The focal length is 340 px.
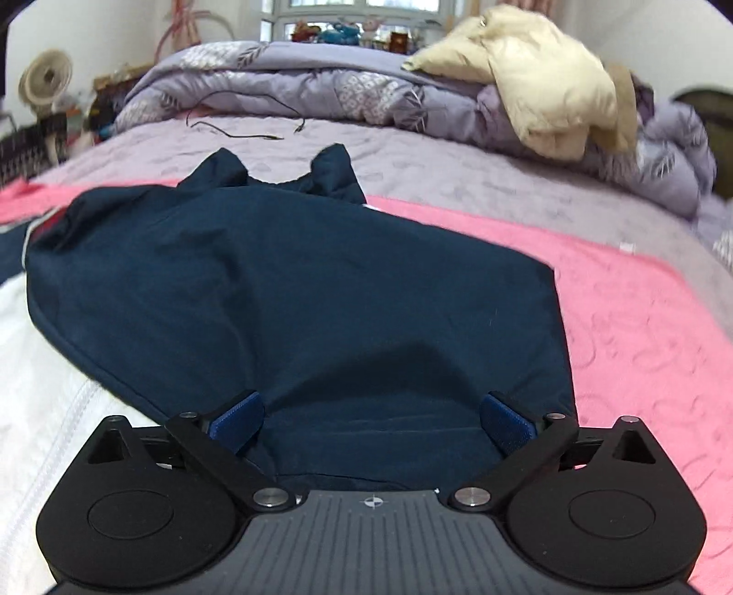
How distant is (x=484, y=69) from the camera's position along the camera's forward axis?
564mm

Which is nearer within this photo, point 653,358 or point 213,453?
point 213,453

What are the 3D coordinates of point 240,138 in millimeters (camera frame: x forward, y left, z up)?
(555, 249, 334)

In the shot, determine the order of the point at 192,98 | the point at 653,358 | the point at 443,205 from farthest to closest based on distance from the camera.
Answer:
the point at 192,98 → the point at 443,205 → the point at 653,358

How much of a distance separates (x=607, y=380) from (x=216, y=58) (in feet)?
3.404

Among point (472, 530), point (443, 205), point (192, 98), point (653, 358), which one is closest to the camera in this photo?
point (472, 530)

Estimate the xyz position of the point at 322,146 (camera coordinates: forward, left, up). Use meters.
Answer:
(0.525, 0.083, 0.283)

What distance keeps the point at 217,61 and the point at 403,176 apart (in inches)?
27.40

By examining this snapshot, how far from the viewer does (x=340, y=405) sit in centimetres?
14.3

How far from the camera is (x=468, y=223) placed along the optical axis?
341 millimetres

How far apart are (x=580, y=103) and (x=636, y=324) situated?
49.5 centimetres

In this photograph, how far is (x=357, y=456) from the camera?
0.119 m

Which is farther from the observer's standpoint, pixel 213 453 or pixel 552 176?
pixel 552 176

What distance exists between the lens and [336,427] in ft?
0.416

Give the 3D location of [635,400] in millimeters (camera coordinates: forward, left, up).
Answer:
(170, -171, -56)

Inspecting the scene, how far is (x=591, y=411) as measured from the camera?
0.540ft

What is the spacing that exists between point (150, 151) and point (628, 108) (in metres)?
1.033

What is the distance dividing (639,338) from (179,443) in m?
0.306

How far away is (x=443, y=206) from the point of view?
37.9 centimetres

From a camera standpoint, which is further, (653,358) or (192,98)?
(192,98)

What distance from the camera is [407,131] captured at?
2.249ft

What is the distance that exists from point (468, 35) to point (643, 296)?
2.903ft

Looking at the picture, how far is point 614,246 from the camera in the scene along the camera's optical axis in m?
0.377
